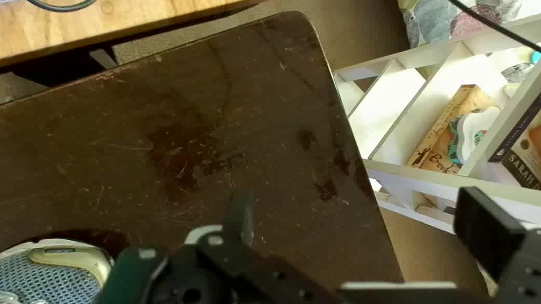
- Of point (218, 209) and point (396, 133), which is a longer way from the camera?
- Point (396, 133), it's more distant.
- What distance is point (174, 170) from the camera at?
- Its depth is about 43.0 centimetres.
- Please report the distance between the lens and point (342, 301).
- Point (342, 301) sits about 8.0 centimetres away.
